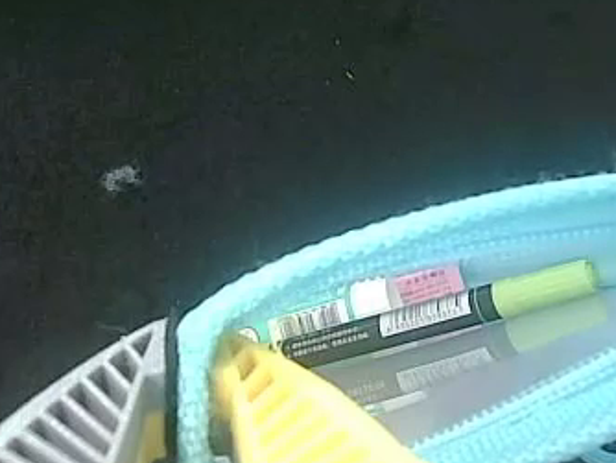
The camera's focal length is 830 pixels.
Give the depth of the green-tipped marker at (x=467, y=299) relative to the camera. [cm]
about 18.1 cm

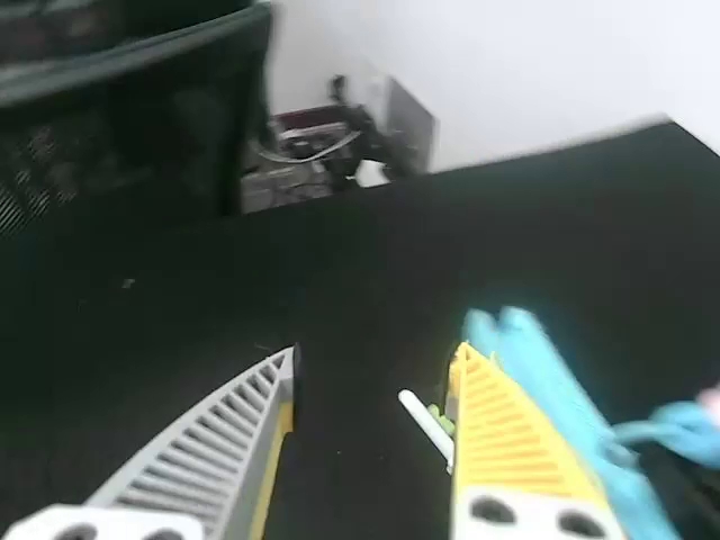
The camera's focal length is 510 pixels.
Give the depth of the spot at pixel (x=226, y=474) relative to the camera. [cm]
about 8.7 cm

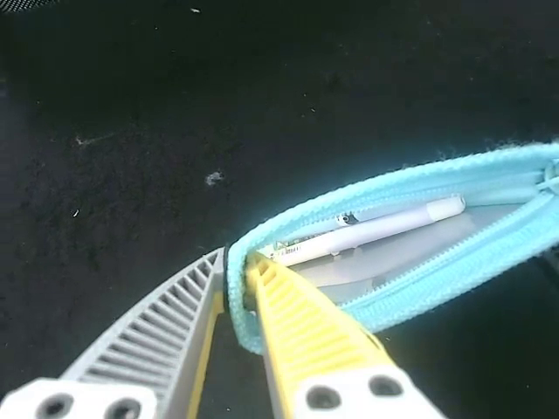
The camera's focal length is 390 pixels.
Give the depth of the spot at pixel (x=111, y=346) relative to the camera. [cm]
about 8.9 cm

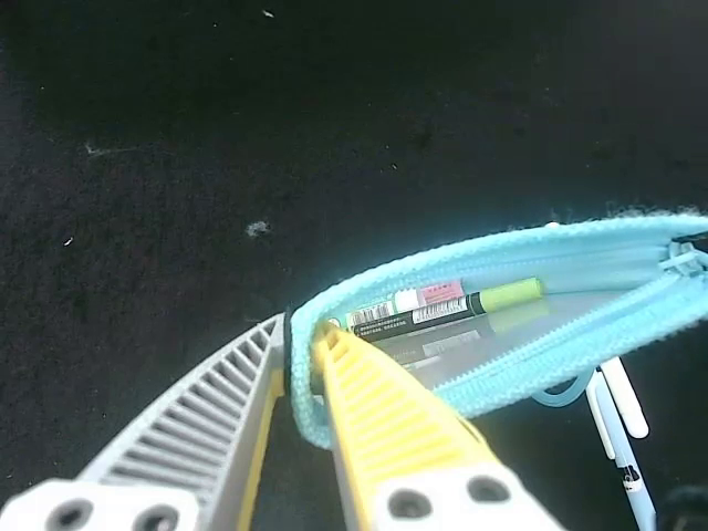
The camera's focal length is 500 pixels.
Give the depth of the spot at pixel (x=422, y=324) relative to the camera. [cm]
about 17.6 cm

